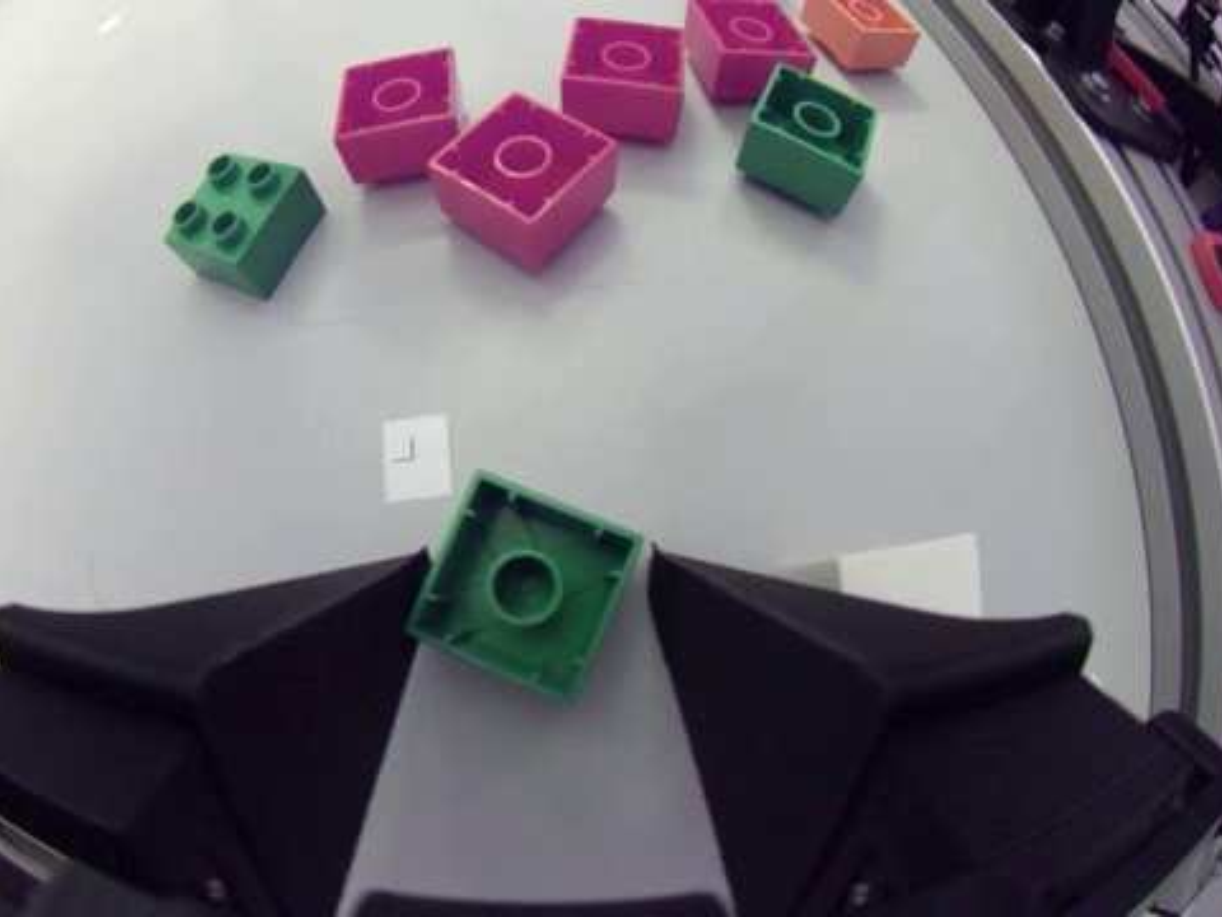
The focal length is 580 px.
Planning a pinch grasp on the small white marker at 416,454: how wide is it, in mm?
15

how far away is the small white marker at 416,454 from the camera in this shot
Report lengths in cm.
12.5

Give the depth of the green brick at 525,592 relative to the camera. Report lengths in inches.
3.8

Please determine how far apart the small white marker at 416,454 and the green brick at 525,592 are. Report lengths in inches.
1.7

